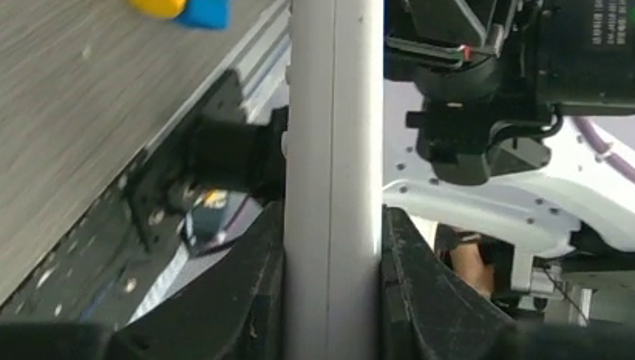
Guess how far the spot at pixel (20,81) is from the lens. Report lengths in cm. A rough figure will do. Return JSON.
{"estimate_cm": 39}

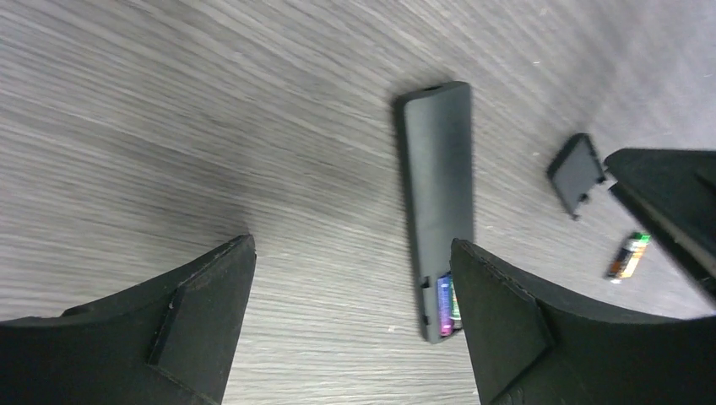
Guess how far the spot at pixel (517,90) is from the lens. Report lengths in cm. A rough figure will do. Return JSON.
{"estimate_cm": 20}

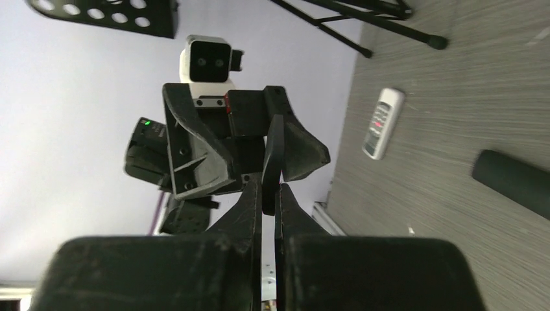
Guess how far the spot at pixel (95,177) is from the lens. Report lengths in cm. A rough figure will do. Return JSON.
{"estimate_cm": 68}

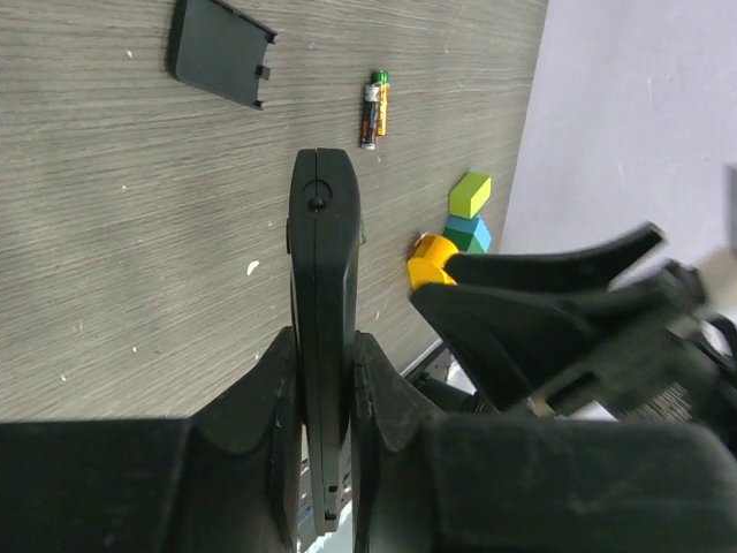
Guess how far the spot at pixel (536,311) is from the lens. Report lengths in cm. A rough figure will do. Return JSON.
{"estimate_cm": 24}

